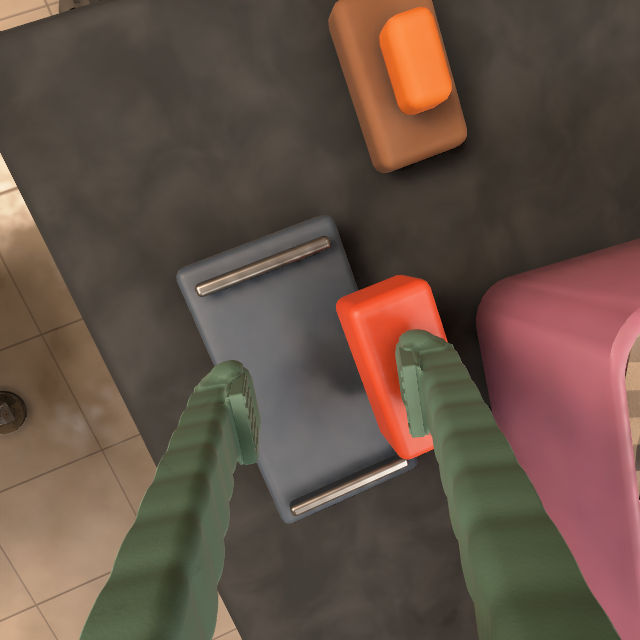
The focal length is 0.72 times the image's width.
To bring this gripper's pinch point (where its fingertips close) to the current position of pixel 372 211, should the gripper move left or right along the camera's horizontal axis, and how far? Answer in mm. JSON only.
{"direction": "right", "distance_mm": 32}

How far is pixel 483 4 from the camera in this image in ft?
0.997

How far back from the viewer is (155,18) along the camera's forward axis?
0.272 metres

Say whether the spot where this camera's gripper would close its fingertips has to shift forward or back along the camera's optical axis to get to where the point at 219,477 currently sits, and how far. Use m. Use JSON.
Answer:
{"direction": "back", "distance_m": 0.081}

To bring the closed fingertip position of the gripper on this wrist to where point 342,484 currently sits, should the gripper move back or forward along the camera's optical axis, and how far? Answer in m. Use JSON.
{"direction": "forward", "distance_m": 0.067}

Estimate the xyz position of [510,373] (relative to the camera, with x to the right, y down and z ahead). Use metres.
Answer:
(0.124, 0.035, 0.306)

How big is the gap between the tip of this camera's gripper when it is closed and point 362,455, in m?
0.097

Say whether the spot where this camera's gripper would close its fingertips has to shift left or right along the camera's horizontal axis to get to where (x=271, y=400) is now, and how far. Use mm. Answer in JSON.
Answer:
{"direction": "left", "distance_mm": 33}

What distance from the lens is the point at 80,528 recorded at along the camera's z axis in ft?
3.686

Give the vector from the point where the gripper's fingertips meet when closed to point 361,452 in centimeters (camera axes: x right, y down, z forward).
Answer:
(2.4, 5.3, 7.5)

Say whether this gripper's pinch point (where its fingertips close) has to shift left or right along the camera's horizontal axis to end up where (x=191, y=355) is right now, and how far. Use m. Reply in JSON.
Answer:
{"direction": "left", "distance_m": 0.088}

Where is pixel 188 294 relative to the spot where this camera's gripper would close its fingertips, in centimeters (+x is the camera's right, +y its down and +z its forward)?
(-7.9, -4.8, 3.9)

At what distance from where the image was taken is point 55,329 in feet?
3.411

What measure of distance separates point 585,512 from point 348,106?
0.924 feet

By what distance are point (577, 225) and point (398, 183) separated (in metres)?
0.140

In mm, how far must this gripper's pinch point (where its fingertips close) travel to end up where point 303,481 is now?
101

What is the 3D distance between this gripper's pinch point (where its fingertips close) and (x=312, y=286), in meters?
0.074

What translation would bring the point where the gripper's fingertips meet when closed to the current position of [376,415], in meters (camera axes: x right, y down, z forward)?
(0.029, 0.021, 0.036)

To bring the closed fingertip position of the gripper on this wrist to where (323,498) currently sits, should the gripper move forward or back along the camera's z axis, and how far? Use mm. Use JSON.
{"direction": "forward", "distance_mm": 64}

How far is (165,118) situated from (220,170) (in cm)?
4.3
